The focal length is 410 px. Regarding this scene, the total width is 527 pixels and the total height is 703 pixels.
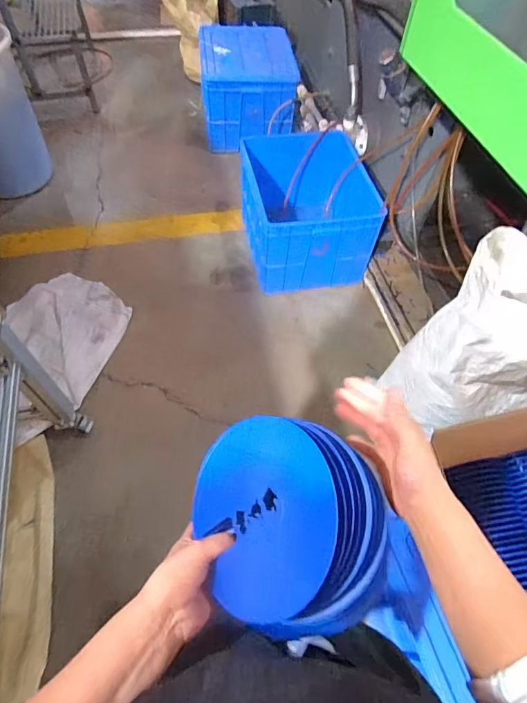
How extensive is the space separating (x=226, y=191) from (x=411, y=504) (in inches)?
81.29

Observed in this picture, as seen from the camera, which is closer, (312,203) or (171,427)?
(171,427)

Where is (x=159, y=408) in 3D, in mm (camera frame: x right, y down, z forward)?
(-370, 203, 1464)

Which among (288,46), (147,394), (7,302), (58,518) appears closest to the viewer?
(58,518)

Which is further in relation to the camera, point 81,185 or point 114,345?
point 81,185

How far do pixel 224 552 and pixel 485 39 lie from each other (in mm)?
1340

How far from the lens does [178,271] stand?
176.5 cm

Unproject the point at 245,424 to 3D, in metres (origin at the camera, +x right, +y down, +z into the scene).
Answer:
(-0.019, 0.074, 0.419)

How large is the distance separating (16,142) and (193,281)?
42.76 inches

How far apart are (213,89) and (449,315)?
181.5cm

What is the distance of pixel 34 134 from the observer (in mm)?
1992

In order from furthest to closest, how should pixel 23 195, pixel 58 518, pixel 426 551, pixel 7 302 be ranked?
pixel 23 195
pixel 7 302
pixel 58 518
pixel 426 551

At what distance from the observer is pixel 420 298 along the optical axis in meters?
1.800

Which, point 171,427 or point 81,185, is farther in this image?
point 81,185

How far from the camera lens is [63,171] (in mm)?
2144

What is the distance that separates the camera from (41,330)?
1.618 m

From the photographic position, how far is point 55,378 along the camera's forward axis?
1482 millimetres

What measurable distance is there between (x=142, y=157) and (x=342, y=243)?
4.447 feet

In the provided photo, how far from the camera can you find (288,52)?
221.8 centimetres

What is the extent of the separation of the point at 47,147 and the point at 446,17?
1936mm

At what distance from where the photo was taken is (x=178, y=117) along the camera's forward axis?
2.442m

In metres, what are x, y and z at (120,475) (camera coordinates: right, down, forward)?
(-0.474, 0.412, 1.366)

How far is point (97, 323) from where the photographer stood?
166.3 cm
